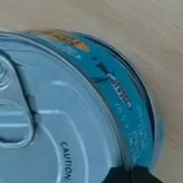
The Euclidean distance from the spot at <182, 141> to the silver-topped can at <29, 157> measures 3.3 inches.
Looking at the spot at <182, 141> and the silver-topped can at <29, 157>, what sits nearer the lens is the silver-topped can at <29, 157>.
Comparing the spot at <28, 152> with the spot at <122, 14>, the object at greater depth is the spot at <122, 14>.
Of the spot at <174, 145> and the spot at <123, 163>, the camera is farther from the spot at <174, 145>.
